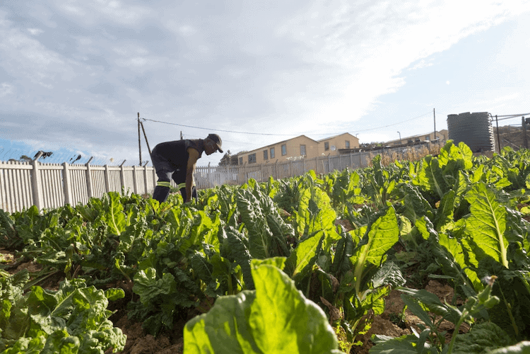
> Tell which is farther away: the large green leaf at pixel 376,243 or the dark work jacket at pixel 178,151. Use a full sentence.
Between the large green leaf at pixel 376,243 and the dark work jacket at pixel 178,151, the more distant from the lens is the dark work jacket.
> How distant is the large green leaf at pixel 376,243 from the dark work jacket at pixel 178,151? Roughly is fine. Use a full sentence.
The straight-line distance between the dark work jacket at pixel 178,151 and the large green leaf at pixel 376,243 is 328 centimeters.
